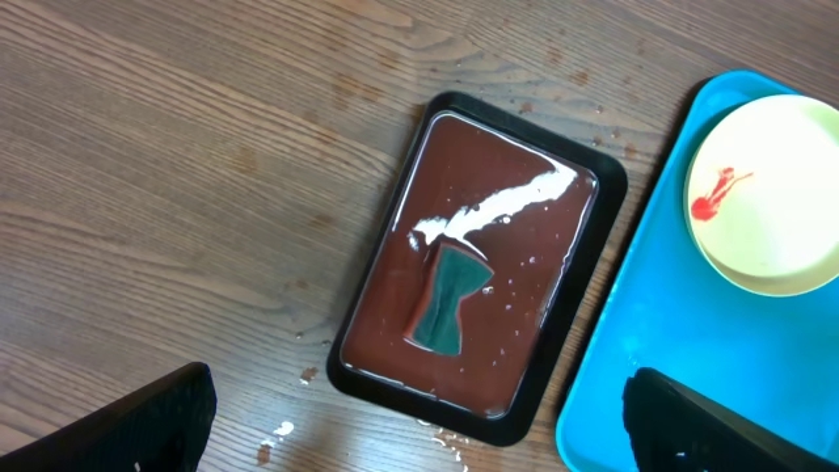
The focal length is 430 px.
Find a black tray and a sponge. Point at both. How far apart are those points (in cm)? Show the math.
Black tray: at (502, 430), depth ≈ 39.2 cm
Sponge: at (462, 273), depth ≈ 39.5 cm
Gap across the image ≈ 15.0 cm
Depth gap = 39.5 − 39.2 = 0.3 cm
Straight-line distance = √(gap across the image² + depth gap²) = √(15.0² + 0.3²) = 15.0 cm
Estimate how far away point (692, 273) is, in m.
0.413
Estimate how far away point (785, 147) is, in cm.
40.9
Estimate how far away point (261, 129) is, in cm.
37.8
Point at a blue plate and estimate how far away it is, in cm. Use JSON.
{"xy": [743, 345], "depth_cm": 42.1}
